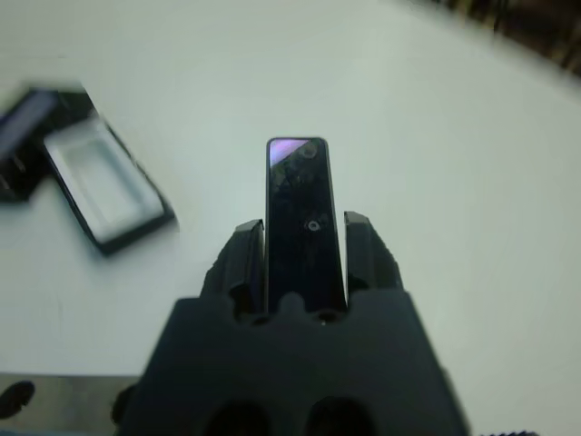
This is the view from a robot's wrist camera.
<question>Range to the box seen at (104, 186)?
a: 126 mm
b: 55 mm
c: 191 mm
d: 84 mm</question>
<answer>c: 191 mm</answer>
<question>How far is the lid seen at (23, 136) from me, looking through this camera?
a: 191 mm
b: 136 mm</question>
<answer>a: 191 mm</answer>
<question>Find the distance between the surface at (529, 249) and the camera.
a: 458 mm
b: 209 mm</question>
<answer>b: 209 mm</answer>
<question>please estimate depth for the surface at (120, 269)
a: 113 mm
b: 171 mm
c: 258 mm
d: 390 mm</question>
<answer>b: 171 mm</answer>
